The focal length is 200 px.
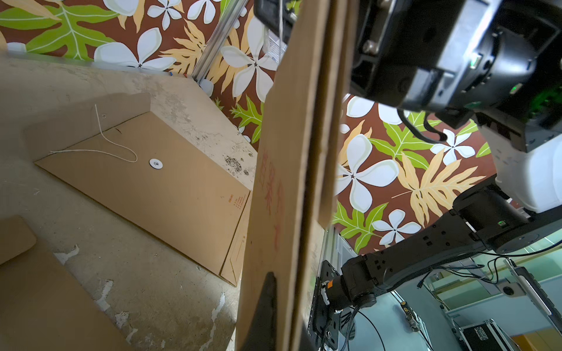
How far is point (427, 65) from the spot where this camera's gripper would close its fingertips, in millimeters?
126

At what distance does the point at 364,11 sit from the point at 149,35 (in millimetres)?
626

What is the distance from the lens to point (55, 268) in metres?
0.22

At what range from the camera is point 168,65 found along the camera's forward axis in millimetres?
644

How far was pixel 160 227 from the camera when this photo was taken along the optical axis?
32.7 centimetres

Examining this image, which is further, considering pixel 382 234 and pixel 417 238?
pixel 382 234

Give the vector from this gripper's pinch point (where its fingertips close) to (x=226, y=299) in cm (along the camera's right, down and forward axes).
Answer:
(-8.9, 15.1, 23.9)

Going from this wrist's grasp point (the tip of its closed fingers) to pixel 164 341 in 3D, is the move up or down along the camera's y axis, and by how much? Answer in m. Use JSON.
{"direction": "down", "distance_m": 0.151}

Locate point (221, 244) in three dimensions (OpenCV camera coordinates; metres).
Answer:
(-0.114, 0.133, 0.386)

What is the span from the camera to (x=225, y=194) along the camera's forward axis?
47.3 cm

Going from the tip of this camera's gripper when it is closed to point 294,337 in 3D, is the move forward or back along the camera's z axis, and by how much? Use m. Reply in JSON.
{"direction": "back", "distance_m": 0.037}

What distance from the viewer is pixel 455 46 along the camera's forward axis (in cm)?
9.3

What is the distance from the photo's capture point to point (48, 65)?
1.190 ft

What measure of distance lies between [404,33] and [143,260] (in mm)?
373

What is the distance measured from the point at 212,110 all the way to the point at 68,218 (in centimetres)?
49.3

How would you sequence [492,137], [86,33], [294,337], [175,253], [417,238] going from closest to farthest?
[294,337] → [492,137] → [175,253] → [417,238] → [86,33]

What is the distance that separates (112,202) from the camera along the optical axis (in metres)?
0.30

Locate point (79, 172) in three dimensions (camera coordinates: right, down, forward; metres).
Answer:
(-0.299, -0.001, 0.293)

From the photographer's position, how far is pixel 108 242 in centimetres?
27.0

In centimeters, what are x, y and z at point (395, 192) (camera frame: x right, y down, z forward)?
(39.2, 6.3, 66.1)

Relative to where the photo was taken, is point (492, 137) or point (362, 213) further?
point (362, 213)

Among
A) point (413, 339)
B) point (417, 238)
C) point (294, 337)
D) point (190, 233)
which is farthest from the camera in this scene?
point (413, 339)

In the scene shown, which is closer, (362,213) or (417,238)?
(417,238)

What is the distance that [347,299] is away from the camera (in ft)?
1.48

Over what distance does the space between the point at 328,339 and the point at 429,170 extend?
528 mm
